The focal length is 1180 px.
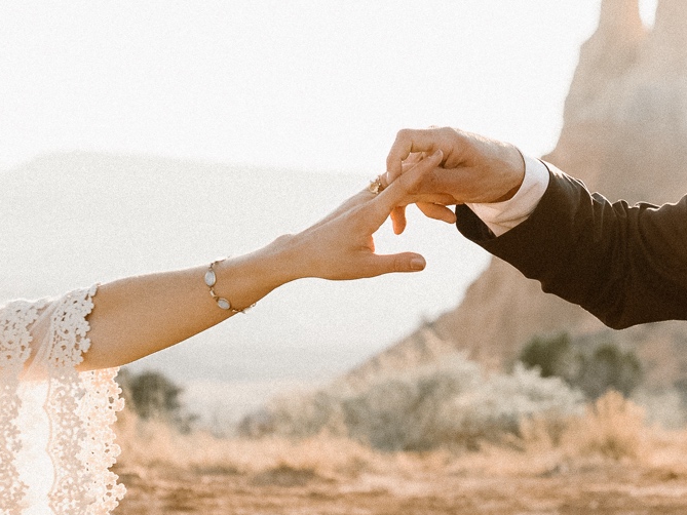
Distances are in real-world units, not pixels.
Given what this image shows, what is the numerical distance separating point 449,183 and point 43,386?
99 cm

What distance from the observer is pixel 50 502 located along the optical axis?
242 cm

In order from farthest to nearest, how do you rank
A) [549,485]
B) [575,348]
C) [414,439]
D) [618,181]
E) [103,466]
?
[618,181] → [575,348] → [414,439] → [549,485] → [103,466]

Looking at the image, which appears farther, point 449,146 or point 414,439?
point 414,439

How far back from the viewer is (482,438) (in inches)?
508

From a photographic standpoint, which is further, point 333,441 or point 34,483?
point 333,441

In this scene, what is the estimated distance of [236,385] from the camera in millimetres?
43743

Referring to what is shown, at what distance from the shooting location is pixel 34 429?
2.42m

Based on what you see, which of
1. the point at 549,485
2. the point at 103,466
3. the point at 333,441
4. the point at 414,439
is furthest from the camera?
the point at 414,439

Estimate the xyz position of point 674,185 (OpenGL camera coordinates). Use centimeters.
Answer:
(1100, 239, -3929)

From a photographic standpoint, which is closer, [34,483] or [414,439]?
[34,483]

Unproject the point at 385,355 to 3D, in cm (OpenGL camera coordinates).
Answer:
(94, -218, -2608)

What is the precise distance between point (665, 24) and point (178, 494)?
39786mm

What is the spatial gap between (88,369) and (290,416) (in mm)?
12657

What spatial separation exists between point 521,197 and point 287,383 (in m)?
41.7

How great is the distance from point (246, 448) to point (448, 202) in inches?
317

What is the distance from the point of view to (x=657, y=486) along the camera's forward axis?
29.4 feet

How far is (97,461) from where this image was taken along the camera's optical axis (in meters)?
2.41

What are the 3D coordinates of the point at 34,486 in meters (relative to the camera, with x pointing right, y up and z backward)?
(-0.64, -0.47, -2.42)

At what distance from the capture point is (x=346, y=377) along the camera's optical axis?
69.5 feet

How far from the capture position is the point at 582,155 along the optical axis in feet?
134

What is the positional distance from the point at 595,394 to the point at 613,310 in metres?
19.7

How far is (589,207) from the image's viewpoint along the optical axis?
269 cm
